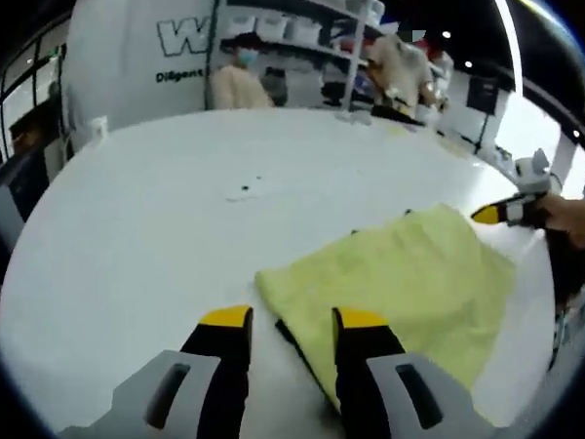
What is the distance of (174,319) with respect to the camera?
13.6 centimetres

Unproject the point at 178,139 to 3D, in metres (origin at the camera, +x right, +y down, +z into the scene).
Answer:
(-0.275, -0.191, 0.421)

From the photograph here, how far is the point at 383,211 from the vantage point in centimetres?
29.3

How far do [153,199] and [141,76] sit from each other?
2.293 metres

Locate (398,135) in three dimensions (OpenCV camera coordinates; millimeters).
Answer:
(477, -378, 792)

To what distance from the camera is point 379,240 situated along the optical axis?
0.235 m

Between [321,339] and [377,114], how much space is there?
1.525m

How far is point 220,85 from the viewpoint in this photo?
1062 mm

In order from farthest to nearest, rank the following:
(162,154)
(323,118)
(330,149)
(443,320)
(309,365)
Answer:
1. (323,118)
2. (330,149)
3. (162,154)
4. (443,320)
5. (309,365)

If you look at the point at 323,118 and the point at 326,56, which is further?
the point at 326,56

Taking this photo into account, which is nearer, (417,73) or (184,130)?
(184,130)

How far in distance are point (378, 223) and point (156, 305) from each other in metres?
0.277

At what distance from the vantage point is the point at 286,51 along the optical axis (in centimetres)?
195.5

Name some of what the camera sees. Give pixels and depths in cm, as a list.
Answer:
- white table (151, 226): 20.7 cm
- yellow-green garment (405, 285): 18.6 cm

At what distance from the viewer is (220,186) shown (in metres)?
0.286

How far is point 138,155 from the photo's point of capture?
0.346 m

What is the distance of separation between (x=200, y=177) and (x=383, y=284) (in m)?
0.294

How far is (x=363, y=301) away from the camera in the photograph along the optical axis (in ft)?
0.548
